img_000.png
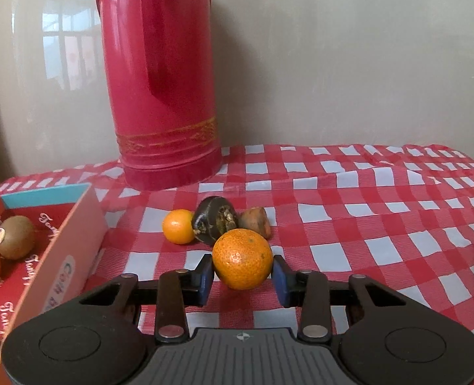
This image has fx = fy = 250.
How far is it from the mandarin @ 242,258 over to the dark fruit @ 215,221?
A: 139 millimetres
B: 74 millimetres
B
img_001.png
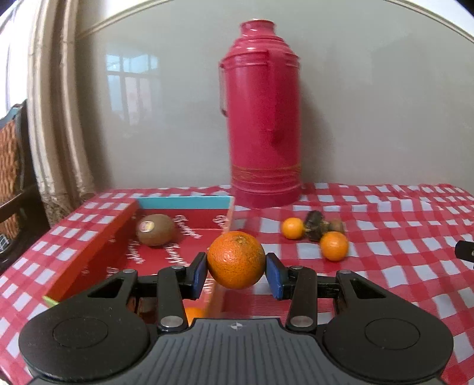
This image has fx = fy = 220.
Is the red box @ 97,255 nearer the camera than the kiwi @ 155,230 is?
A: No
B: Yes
B
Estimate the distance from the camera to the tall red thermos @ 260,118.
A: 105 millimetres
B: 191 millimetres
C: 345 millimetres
C
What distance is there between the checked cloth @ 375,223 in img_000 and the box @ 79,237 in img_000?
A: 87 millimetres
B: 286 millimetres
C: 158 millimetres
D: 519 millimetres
B
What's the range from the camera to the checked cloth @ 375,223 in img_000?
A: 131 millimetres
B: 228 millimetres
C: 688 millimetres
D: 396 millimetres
B
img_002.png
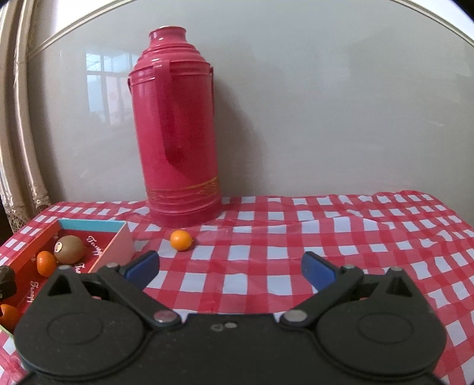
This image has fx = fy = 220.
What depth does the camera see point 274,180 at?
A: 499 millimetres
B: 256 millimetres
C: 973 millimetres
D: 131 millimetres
A
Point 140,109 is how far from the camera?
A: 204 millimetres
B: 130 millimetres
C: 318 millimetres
C
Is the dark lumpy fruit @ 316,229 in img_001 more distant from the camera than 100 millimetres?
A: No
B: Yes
B
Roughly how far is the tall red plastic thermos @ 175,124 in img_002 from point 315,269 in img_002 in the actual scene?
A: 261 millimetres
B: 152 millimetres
A
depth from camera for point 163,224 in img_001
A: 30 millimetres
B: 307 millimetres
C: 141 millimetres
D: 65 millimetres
B
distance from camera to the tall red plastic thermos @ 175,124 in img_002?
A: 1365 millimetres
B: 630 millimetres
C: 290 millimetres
C
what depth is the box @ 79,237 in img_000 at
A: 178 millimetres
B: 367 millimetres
A
